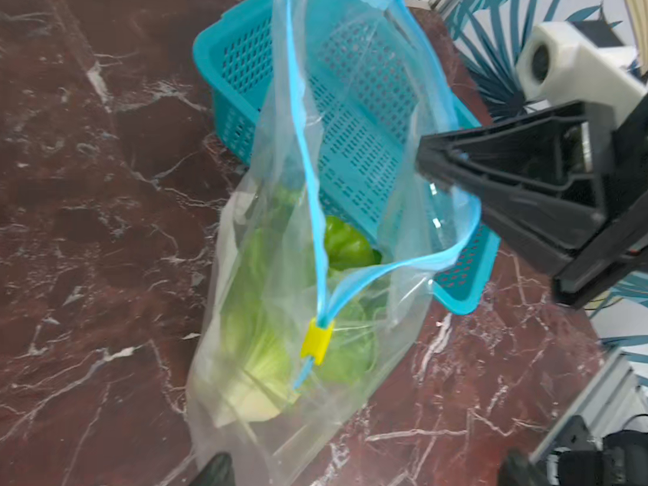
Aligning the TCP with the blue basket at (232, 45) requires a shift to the left.
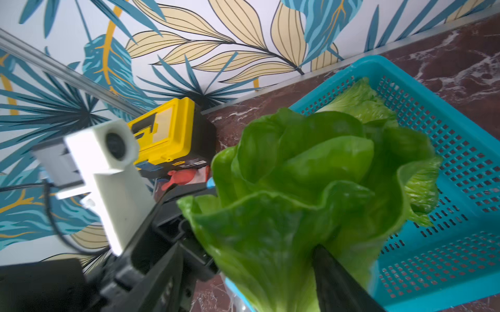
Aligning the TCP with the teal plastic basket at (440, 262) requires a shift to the right.
